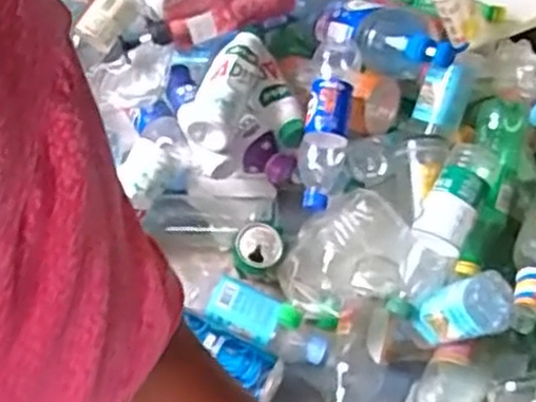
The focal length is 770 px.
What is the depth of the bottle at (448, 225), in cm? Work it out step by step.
Edge pixels: (478, 144), (408, 304)
Real span ≈ 21.2 cm
Span in pixels = sqrt((478 - 408)^2 + (304 - 144)^2) = 175 px
Distance from the camera = focal length * real span / span in pixels = 770 * 21.2 / 175 = 93.3 cm
